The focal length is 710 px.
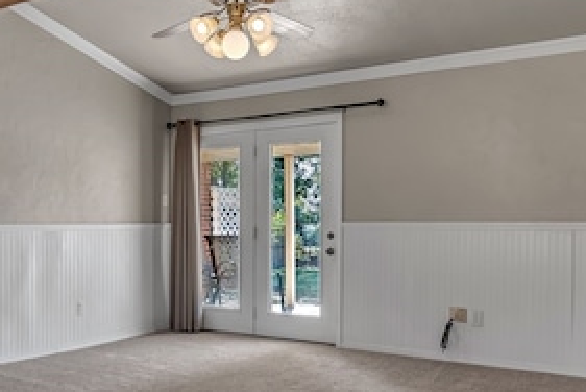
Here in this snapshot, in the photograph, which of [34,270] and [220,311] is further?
[220,311]

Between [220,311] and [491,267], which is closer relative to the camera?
[491,267]

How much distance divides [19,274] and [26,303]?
0.25 meters

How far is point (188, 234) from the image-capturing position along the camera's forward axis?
273 inches

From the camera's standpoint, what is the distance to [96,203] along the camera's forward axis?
6255mm

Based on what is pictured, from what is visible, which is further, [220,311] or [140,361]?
[220,311]

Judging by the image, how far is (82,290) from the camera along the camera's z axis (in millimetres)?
6057

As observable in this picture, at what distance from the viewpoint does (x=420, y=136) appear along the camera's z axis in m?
5.96

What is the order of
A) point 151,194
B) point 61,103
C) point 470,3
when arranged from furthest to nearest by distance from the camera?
point 151,194, point 61,103, point 470,3

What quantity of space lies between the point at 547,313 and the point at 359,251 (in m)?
1.59

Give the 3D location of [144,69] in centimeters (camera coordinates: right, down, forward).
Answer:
(-139, -116, 665)

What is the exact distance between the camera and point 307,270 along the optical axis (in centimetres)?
655

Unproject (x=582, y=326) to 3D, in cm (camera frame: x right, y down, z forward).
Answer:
(206, 94, 522)

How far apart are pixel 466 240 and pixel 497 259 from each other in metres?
0.28

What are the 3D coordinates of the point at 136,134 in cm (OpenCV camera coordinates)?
(-150, -58, 675)

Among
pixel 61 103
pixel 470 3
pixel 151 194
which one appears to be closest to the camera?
pixel 470 3

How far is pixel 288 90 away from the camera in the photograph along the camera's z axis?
6.59 m

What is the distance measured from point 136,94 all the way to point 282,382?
3.29 meters

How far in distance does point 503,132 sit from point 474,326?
1.50m

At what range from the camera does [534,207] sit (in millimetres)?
5473

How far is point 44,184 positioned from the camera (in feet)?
18.7

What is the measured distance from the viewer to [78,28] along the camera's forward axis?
19.2 ft

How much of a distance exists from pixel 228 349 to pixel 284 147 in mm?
1925
